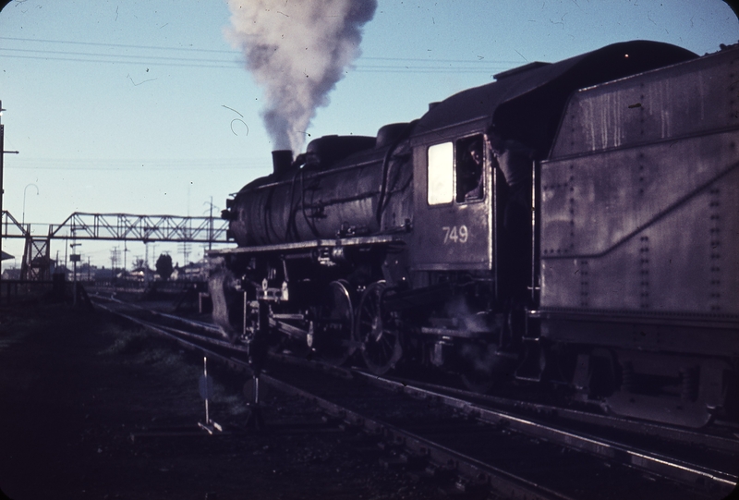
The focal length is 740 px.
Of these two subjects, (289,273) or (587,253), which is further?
(289,273)

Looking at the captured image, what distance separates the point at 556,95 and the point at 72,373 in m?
8.77

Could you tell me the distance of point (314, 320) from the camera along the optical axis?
42.7 ft

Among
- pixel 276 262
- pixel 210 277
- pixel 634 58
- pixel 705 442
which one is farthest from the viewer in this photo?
pixel 210 277

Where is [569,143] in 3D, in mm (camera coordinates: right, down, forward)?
(1984, -1054, 7375)

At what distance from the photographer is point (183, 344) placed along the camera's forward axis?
16.4 m

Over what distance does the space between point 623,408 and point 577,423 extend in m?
0.77

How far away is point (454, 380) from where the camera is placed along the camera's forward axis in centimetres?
1111

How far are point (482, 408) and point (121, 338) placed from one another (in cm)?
1212

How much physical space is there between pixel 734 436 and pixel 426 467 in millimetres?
2859

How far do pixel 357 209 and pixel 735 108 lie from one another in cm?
674

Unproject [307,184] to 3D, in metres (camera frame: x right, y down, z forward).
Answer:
(-1.15, -1.21, 13.68)

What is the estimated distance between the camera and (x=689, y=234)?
6035 mm

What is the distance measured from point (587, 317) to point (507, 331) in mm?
1382

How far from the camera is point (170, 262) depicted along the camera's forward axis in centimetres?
6294

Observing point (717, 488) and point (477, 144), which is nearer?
point (717, 488)

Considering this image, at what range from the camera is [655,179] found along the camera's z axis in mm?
6359

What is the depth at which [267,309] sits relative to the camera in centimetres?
1521

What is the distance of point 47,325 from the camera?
880 inches

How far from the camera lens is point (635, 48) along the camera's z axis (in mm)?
8086

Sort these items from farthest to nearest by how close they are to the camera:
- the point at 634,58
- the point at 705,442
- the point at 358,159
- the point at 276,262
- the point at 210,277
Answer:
1. the point at 210,277
2. the point at 276,262
3. the point at 358,159
4. the point at 634,58
5. the point at 705,442

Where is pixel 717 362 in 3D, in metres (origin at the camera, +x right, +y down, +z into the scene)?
(2.84, 0.92, 6.08)

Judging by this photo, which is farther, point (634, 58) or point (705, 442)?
point (634, 58)
